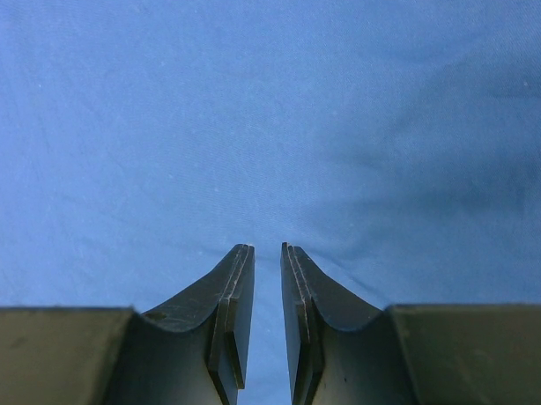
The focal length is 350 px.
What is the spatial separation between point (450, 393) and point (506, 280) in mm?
191

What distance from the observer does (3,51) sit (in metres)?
0.267

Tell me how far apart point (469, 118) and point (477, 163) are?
0.89 inches

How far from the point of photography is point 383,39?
17.4 cm

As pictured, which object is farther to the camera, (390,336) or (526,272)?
(526,272)

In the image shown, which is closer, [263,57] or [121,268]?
[263,57]

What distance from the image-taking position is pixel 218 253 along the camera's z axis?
24.5 cm

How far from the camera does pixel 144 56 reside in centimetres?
22.5

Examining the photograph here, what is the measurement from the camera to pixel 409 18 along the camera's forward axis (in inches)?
6.59

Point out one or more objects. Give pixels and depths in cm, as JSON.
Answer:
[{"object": "bare cloth", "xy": [252, 108], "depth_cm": 20.8}]

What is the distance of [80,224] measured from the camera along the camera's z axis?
289 mm

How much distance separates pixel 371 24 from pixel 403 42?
0.061 ft

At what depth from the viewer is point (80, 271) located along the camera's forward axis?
30.6cm

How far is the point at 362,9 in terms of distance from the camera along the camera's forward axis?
17.3 cm

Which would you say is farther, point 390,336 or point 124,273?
point 124,273

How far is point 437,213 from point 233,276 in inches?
5.17

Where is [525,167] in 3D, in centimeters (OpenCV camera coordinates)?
(12.3, -1.7, 16.6)

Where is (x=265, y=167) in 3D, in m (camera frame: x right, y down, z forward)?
(-0.003, -0.021, 0.215)
